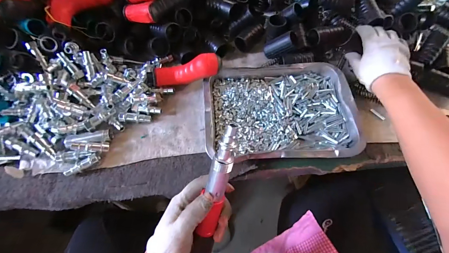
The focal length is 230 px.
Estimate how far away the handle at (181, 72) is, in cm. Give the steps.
Edge pixels: (148, 83), (221, 60)
Physical span ≈ 13.3 cm
Apparent span = √((221 - 148)² + (83 - 60)²) = 77 px
Distance = focal length · physical span / apparent span = 230 · 13.3 / 77 = 39.7 cm
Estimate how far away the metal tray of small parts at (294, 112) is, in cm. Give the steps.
Edge pixels: (204, 115), (357, 109)
Physical span ≈ 26.2 cm
Apparent span = √((357 - 204)² + (115 - 109)²) = 153 px
Distance = focal length · physical span / apparent span = 230 · 26.2 / 153 = 39.4 cm
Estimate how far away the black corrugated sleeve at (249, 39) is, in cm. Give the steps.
Edge pixels: (237, 49), (263, 25)
Physical span ≈ 7.3 cm
Apparent span = √((263 - 237)² + (49 - 25)²) = 35 px
Distance = focal length · physical span / apparent span = 230 · 7.3 / 35 = 48.0 cm
